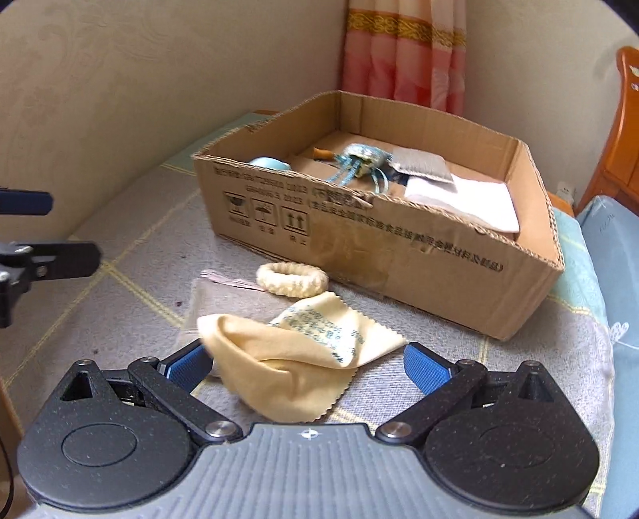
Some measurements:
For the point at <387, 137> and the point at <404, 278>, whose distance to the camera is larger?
point at <387, 137>
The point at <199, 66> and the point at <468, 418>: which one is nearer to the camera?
point at <468, 418>
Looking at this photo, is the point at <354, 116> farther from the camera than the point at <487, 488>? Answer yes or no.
Yes.
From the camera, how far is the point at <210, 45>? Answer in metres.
0.329
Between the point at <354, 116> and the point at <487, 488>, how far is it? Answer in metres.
0.400
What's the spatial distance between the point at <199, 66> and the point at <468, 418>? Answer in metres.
0.483
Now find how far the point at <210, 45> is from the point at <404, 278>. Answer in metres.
0.431
